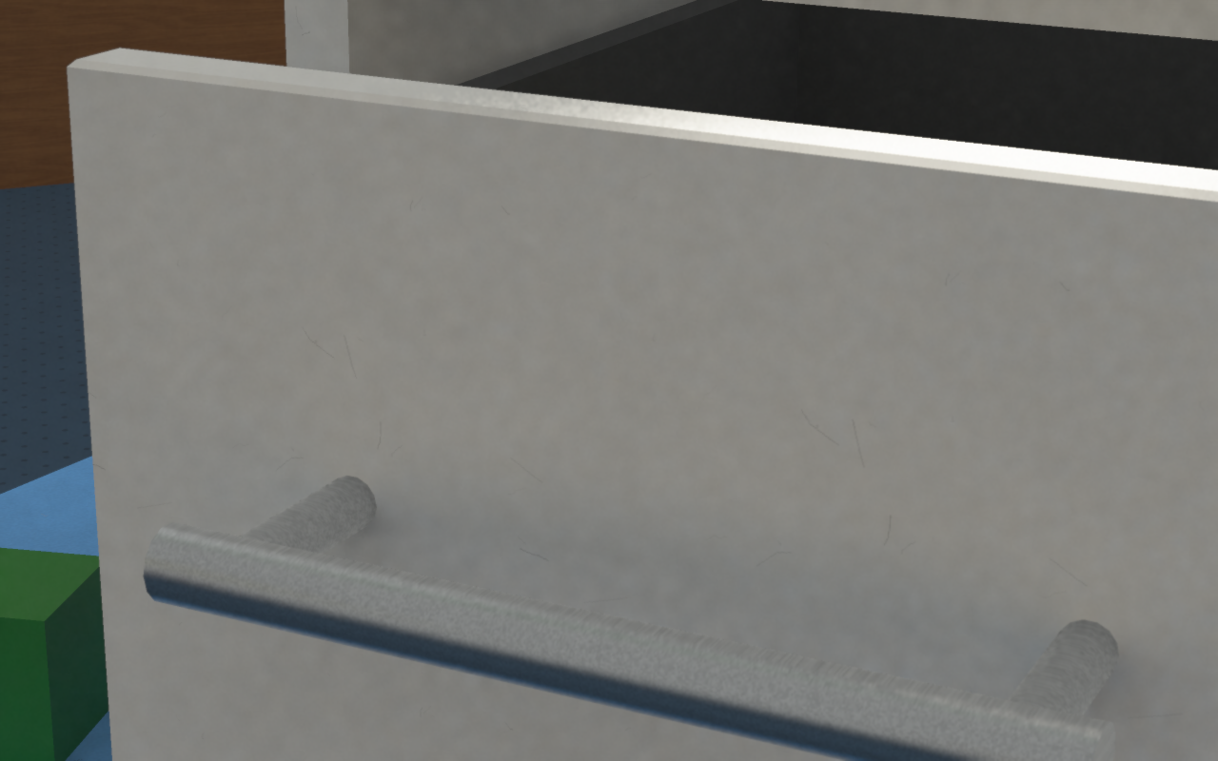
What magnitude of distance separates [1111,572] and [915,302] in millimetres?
41

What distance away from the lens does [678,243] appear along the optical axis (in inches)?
11.87

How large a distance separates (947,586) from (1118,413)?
3.3cm

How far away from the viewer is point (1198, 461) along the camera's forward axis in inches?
10.98

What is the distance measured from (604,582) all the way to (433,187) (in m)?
0.058

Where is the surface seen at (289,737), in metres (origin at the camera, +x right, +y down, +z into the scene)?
(-0.048, 0.054, 0.355)

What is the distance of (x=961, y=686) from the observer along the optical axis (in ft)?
0.989

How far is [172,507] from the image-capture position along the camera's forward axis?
353 millimetres

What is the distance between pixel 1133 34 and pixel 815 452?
0.258 meters

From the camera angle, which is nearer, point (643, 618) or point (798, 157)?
point (798, 157)

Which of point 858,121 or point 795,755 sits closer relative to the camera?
point 795,755

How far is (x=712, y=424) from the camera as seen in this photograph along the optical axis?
307 millimetres

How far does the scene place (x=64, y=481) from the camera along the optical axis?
1.803 feet

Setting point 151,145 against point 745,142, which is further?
point 151,145

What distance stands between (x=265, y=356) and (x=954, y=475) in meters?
0.103

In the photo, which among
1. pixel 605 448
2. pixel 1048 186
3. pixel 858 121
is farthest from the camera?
pixel 858 121

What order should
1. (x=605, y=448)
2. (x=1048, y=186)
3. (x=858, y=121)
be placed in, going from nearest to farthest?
(x=1048, y=186) → (x=605, y=448) → (x=858, y=121)

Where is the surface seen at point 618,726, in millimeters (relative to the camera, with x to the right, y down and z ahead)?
(1, 48, 327)

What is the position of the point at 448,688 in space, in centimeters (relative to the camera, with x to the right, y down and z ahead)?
(-2.3, 4.4, 33.9)

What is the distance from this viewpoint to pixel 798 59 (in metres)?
0.564

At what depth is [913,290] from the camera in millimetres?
289

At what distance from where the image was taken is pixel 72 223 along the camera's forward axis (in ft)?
11.330

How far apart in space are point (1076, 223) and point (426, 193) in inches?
3.50
